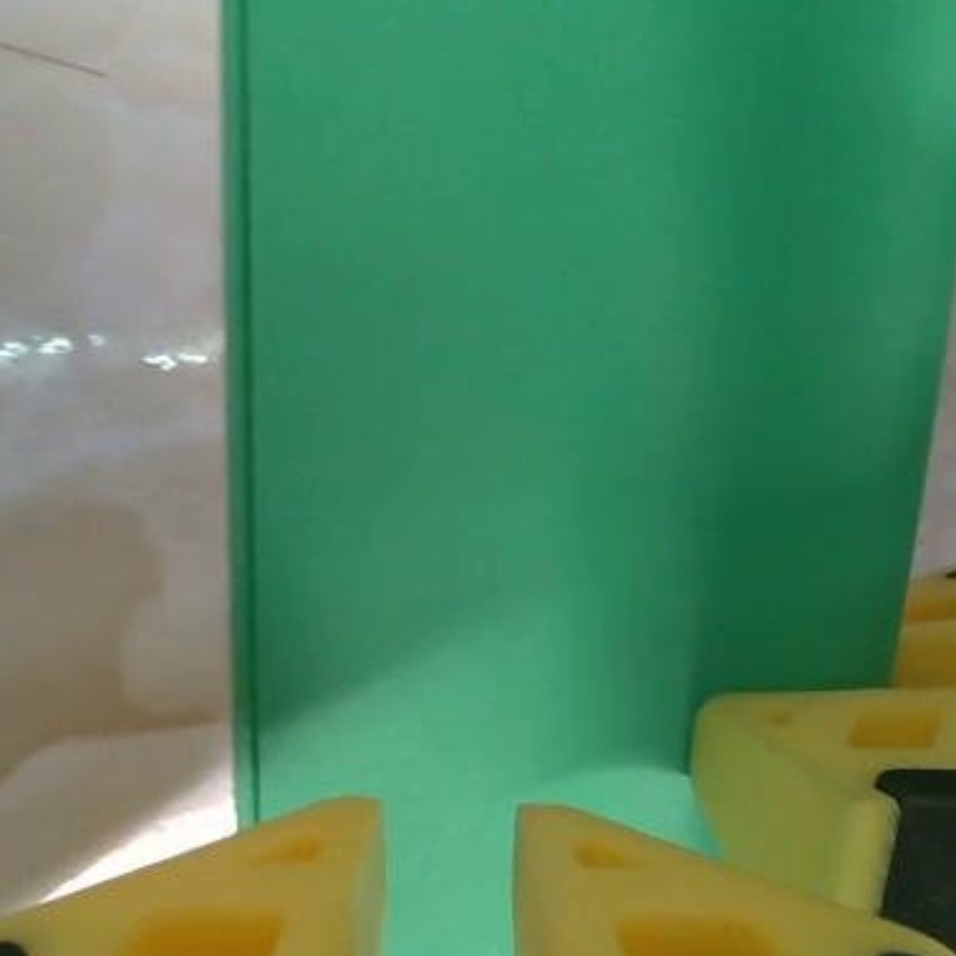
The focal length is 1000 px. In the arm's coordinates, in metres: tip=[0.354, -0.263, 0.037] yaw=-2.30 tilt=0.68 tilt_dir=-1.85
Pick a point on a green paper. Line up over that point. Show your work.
Green paper: at (599, 180)
Spot straight below the gripper: (339, 763)
Error right in the image ≈ 0.034 m
Error up in the image ≈ 0.065 m
Image right, in the arm's axes = (cos(yaw), sin(yaw)) = (cos(-2.30), sin(-2.30)) = (-0.666, -0.746)
Image up, in the arm's axes = (-sin(yaw), cos(yaw)) = (0.746, -0.666)
Move = error right × image right + error up × image up = 0.034 × (-0.666, -0.746) + 0.065 × (0.746, -0.666) = (0.026, -0.069) m
Goal = tip + move = (0.354, -0.263) + (0.026, -0.069) = (0.380, -0.332) m
Distance to move = √(0.026² + (-0.069)²) = 0.074 m
Already lined up (within 0.02 m)? 0.074 ≥ 0.02, so no
